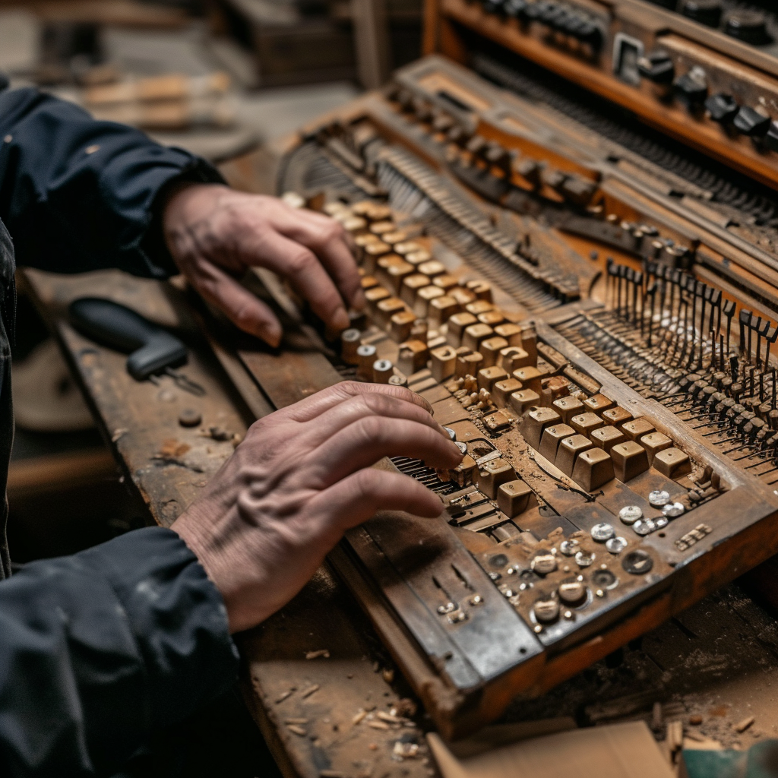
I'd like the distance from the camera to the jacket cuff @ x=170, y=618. 808mm
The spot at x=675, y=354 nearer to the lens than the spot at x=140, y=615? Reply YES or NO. NO
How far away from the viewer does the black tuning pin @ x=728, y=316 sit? 947mm
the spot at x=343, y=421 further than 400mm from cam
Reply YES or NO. YES
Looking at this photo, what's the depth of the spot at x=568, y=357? 962mm
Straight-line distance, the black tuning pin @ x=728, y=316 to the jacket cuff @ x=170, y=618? 451mm
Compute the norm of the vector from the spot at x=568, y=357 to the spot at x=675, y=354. 80mm
